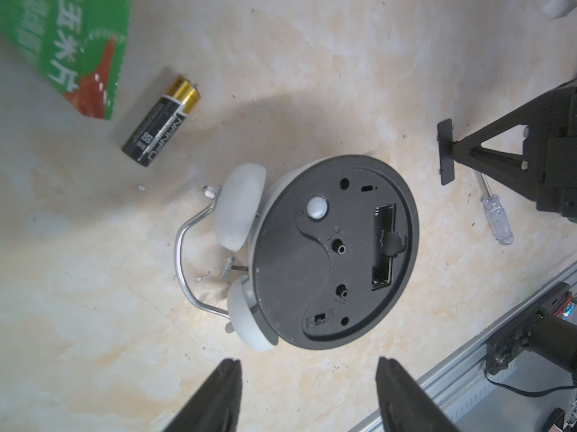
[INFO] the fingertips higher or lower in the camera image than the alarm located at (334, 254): Lower
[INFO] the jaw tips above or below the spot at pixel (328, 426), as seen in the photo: Above
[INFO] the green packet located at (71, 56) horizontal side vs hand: Left
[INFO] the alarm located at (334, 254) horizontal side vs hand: Right
